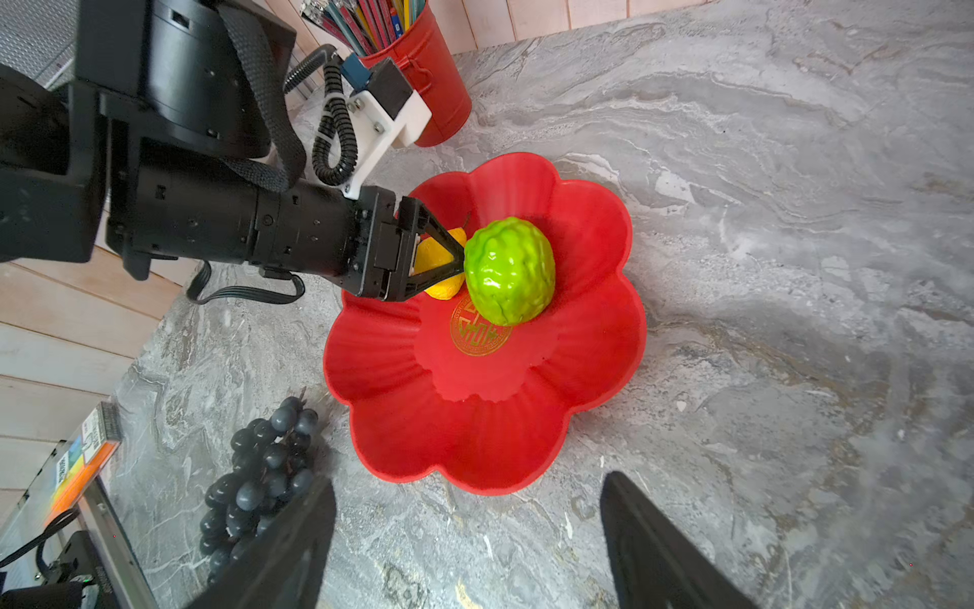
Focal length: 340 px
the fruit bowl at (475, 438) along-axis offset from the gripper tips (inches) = 4
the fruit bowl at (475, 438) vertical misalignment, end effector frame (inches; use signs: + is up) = -4
